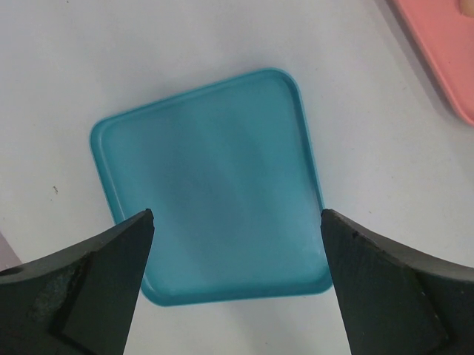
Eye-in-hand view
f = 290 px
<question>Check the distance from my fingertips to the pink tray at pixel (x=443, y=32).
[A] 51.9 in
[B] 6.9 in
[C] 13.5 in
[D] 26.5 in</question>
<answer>[B] 6.9 in</answer>
